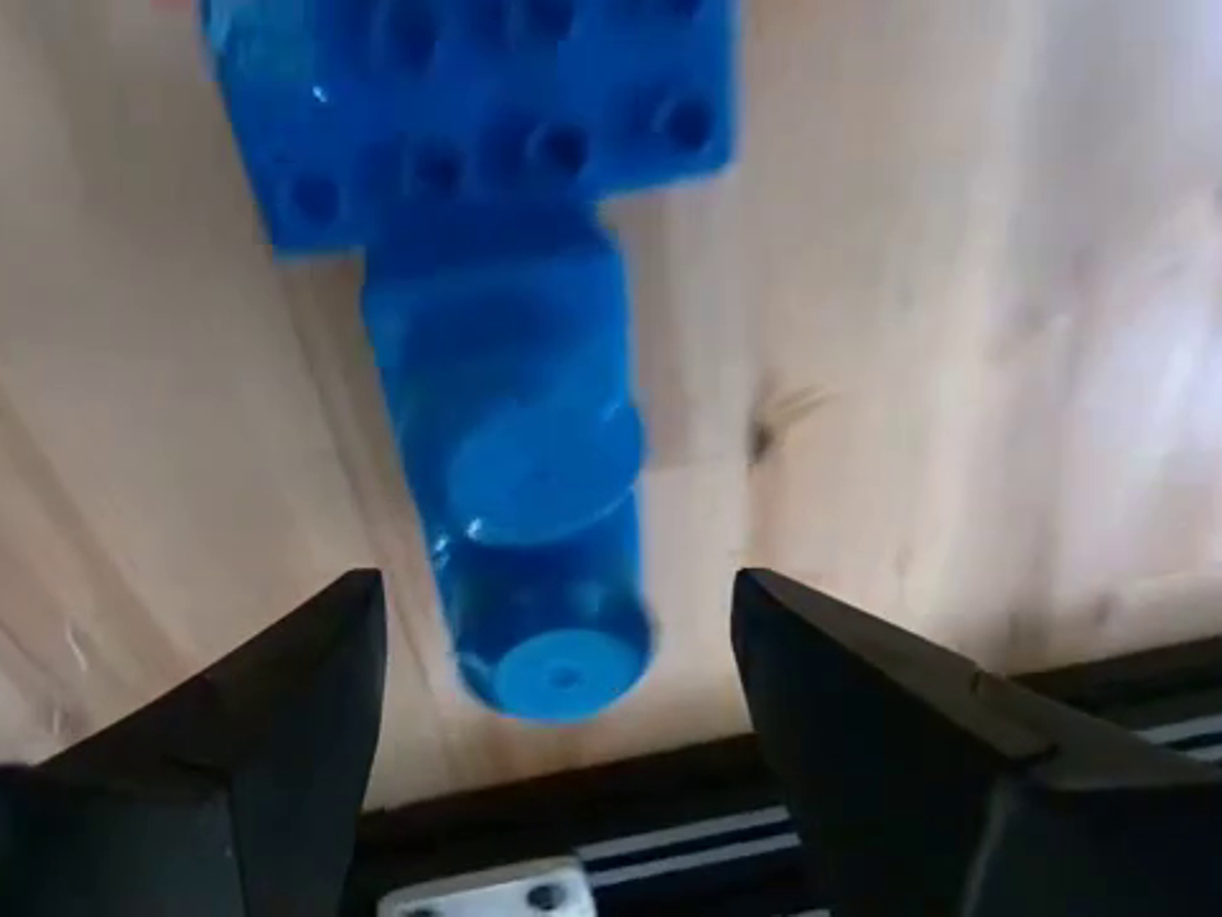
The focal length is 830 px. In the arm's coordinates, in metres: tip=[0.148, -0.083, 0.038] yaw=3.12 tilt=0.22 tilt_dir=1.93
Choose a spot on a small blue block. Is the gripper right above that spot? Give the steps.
Small blue block: at (528, 513)
Where the gripper would land: (571, 601)
Error right in the image ≈ -0.006 m
Error up in the image ≈ 0.015 m
Image right, in the arm's axes = (cos(yaw), sin(yaw)) = (cos(3.12), sin(3.12)) = (-1.000, 0.022)
Image up, in the arm's axes = (-sin(yaw), cos(yaw)) = (-0.022, -1.000)
Move = error right × image right + error up × image up = -0.006 × (-1.000, 0.022) + 0.015 × (-0.022, -1.000) = (0.006, -0.015) m
Goal = tip + move = (0.148, -0.083) + (0.006, -0.015) = (0.154, -0.098) m
Distance to move = √(0.006² + (-0.015)²) = 0.016 m
Lined up (within 0.02 m)? 0.016 < 0.02, so yes
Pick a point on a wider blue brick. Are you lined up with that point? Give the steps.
Wider blue brick: at (477, 115)
Where the gripper would land: (571, 601)
Error right in the image ≈ -0.010 m
Error up in the image ≈ 0.055 m
Image right, in the arm's axes = (cos(yaw), sin(yaw)) = (cos(3.12), sin(3.12)) = (-1.000, 0.022)
Image up, in the arm's axes = (-sin(yaw), cos(yaw)) = (-0.022, -1.000)
Move = error right × image right + error up × image up = -0.010 × (-1.000, 0.022) + 0.055 × (-0.022, -1.000) = (0.009, -0.055) m
Goal = tip + move = (0.148, -0.083) + (0.009, -0.055) = (0.157, -0.138) m
Distance to move = √(0.009² + (-0.055)²) = 0.056 m
Lined up (within 0.02 m)? 0.056 ≥ 0.02, so no
